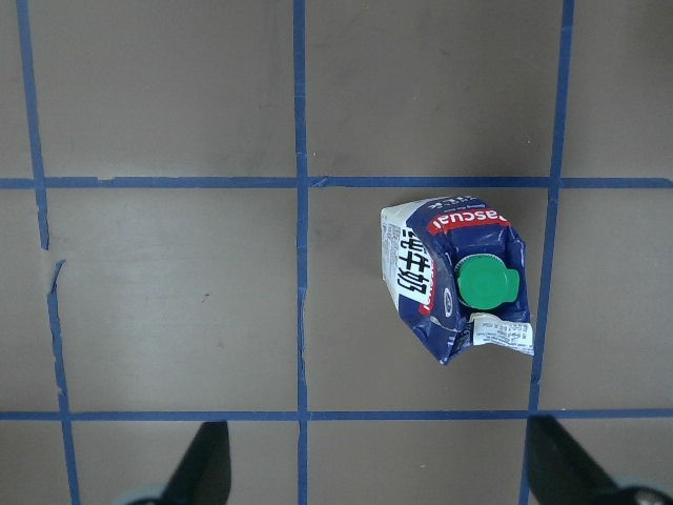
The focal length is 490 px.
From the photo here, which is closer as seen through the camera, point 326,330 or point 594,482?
point 594,482

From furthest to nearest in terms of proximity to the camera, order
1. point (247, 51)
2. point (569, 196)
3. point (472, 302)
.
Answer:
1. point (569, 196)
2. point (247, 51)
3. point (472, 302)

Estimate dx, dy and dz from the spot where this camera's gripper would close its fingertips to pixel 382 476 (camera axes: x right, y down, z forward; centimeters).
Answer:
(3.1, 18.3, 36.0)

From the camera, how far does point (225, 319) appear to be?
48.1 cm

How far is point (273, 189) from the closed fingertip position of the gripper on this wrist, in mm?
328

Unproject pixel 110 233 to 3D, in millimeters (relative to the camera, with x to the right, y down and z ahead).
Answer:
(-221, -15, 463)

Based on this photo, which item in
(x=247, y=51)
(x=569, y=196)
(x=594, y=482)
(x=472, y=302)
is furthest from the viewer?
(x=569, y=196)

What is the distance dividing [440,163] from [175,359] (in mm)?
324

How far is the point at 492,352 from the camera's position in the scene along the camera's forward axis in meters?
0.49

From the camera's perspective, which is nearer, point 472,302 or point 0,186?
point 472,302

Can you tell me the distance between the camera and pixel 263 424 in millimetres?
505

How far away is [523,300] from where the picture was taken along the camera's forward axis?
0.922 ft

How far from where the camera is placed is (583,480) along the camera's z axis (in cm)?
11.1

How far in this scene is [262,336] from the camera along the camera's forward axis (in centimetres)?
48.6

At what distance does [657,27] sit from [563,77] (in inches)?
3.68

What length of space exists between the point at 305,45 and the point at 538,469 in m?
0.39

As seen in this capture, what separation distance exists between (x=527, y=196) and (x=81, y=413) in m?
0.50

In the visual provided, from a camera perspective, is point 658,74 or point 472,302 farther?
point 658,74

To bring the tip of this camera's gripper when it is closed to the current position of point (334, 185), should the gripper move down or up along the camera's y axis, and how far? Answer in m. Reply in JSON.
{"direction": "up", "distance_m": 0.120}

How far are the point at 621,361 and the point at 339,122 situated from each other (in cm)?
37.4

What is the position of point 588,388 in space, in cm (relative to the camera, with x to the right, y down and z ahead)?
(25.4, 14.5, 50.3)

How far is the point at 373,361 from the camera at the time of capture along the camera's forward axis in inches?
19.41

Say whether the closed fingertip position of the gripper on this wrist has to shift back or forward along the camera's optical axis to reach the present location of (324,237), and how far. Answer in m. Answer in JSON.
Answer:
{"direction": "forward", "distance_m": 0.307}

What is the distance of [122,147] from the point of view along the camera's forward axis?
447mm

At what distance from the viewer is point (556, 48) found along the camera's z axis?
0.43 meters

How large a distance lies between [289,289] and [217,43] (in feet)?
0.77

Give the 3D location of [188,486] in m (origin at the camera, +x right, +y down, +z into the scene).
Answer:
(-0.035, 0.054, 0.110)
